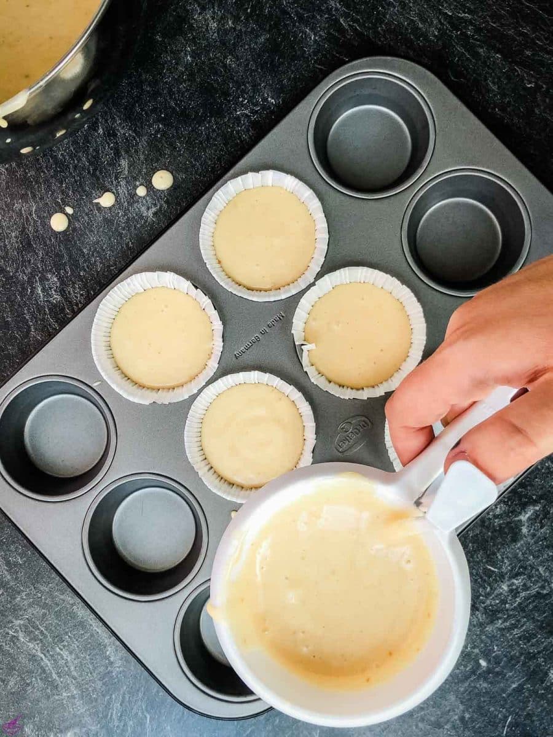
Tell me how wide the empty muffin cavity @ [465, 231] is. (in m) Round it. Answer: 0.07 m
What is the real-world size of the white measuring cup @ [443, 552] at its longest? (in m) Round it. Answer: 0.17 m
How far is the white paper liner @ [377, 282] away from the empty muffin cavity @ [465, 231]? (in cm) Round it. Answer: 6 cm
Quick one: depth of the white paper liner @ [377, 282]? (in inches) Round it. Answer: 21 in
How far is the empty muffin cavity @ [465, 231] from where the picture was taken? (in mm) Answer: 548 mm
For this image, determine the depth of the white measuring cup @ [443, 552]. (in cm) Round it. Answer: 42 cm
